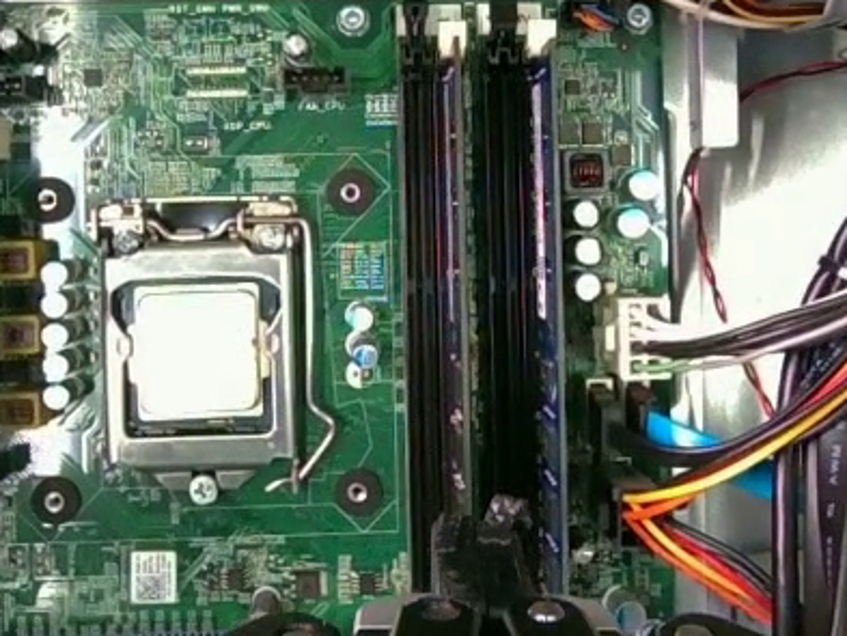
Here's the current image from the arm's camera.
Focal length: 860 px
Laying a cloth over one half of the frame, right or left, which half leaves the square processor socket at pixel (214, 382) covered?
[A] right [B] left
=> B
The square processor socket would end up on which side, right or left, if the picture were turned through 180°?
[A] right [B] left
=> A
